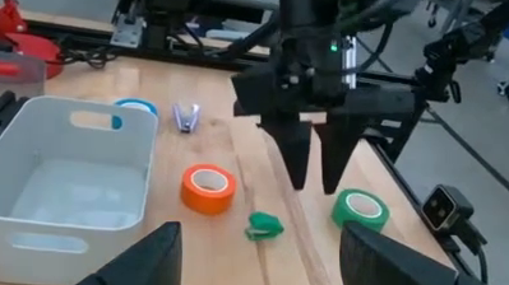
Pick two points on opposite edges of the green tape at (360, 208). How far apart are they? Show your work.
Physical size ≈ 6.4 cm
Opposite edges: (333, 208), (388, 212)
Apparent size = √((388 − 333)² + (212 − 208)²) = 55 px
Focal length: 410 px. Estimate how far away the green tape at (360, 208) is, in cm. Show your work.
Distance from the camera = focal length × physical size / apparent size = 410 × 6.4 / 55 = 47.7 cm
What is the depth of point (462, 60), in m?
0.85
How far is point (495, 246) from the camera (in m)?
1.87
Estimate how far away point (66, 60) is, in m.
0.68
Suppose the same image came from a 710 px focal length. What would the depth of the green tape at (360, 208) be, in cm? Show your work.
Distance from the camera = focal length × physical size / apparent size = 710 × 6.4 / 55 = 82.6 cm
